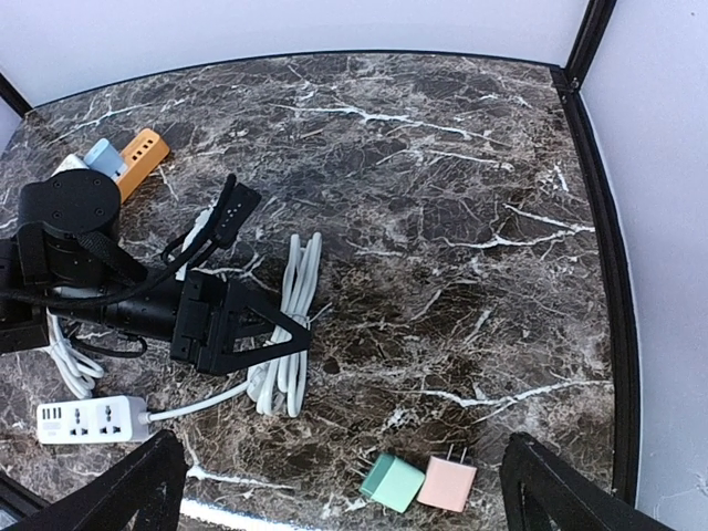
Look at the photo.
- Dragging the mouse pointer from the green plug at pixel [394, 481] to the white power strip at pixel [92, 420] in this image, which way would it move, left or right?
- Left
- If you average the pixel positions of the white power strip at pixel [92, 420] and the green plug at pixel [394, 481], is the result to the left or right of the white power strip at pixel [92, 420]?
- Right
